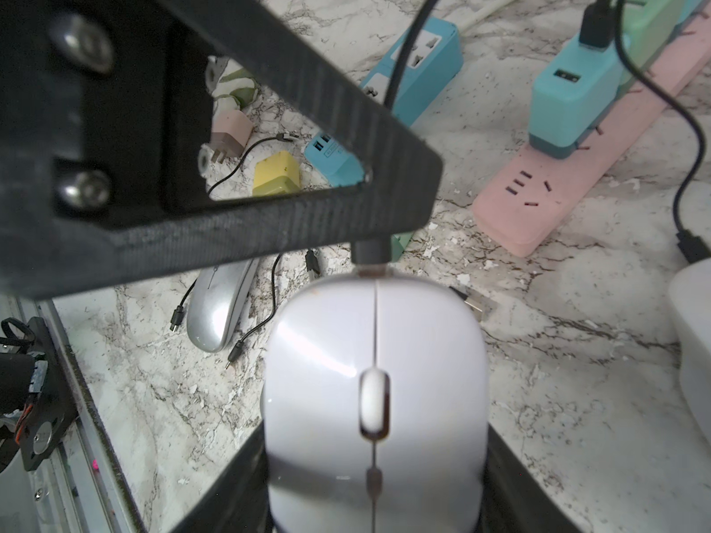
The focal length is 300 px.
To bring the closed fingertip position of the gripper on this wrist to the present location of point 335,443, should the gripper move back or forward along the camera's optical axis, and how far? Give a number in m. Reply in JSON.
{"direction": "back", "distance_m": 0.025}

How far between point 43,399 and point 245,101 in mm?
404

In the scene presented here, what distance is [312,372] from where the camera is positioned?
7.1cm

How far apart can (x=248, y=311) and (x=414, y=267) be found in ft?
0.53

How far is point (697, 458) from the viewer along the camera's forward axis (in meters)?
0.13

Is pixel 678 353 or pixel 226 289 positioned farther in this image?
pixel 226 289

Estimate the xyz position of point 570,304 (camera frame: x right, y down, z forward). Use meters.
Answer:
(0.128, 0.021, 0.172)

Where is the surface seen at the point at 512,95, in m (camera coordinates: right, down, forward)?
(0.125, -0.126, 0.230)

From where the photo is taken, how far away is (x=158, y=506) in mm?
259

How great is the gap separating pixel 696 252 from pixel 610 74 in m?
0.10

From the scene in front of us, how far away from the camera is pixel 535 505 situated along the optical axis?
0.06 metres

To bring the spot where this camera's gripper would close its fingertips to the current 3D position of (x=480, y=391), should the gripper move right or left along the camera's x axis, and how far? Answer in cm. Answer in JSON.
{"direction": "right", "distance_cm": 2.5}

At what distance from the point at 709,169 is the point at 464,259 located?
0.466 ft

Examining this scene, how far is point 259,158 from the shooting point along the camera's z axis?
1.137 ft

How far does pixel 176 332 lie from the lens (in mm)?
317

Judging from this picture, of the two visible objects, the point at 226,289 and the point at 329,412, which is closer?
the point at 329,412

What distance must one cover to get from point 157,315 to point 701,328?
430 mm

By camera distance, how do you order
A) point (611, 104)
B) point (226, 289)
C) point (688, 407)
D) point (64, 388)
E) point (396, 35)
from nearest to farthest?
point (688, 407)
point (611, 104)
point (226, 289)
point (396, 35)
point (64, 388)

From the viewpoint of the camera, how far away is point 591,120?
0.16 metres

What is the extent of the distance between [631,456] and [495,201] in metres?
0.14

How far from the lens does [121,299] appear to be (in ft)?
1.24

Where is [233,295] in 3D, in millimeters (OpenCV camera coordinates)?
(-107, 24, 269)

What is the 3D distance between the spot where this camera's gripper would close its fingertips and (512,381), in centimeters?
11.9

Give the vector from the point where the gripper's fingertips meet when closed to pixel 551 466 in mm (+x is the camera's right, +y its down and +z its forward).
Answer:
(100, 48, 59)

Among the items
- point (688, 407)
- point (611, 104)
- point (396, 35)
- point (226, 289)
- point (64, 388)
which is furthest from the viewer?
point (64, 388)

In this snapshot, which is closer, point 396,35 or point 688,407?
point 688,407

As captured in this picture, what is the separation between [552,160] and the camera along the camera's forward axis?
0.575 feet
